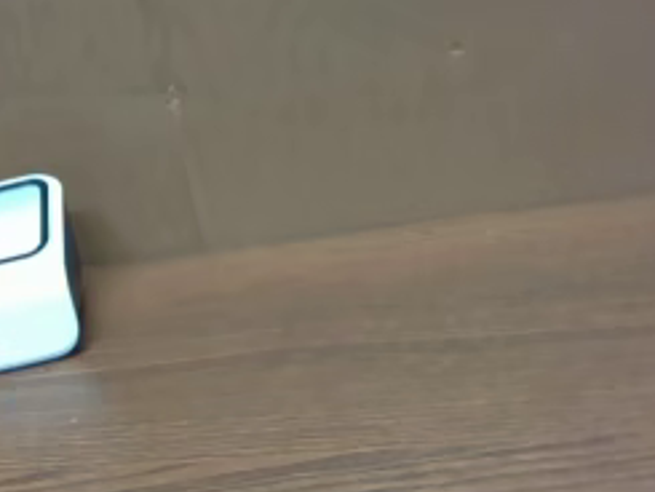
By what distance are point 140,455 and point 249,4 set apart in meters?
0.307

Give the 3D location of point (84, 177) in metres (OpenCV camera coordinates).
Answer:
(-0.182, -0.051, 0.632)

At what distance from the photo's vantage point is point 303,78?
59.3 centimetres

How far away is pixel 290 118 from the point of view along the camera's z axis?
1.984 feet

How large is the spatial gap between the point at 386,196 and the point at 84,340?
0.760 feet

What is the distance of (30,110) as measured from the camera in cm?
61.4

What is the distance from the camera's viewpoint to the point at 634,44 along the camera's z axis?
22.58 inches

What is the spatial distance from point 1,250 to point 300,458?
249mm

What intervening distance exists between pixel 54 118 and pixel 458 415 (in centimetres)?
36.8

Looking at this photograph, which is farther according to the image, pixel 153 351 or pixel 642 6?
pixel 642 6

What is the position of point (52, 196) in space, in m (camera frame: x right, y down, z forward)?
(-0.185, -0.034, 0.564)

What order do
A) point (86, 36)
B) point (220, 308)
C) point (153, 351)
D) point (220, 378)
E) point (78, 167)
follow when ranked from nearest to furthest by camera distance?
point (220, 378) → point (153, 351) → point (220, 308) → point (86, 36) → point (78, 167)

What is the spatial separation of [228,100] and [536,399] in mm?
299

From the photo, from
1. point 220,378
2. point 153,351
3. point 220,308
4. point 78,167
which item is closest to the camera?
point 220,378

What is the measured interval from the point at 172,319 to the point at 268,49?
0.626 feet

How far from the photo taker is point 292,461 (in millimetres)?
402

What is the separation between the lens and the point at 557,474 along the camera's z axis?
1.222 ft

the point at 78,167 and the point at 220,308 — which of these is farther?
the point at 78,167

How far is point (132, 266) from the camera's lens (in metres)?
0.642

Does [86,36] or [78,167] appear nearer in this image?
[86,36]

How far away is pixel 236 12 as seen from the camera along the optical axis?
1.894ft

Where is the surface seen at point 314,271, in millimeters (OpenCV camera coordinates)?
(-11, 17, 581)

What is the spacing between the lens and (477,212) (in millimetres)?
624
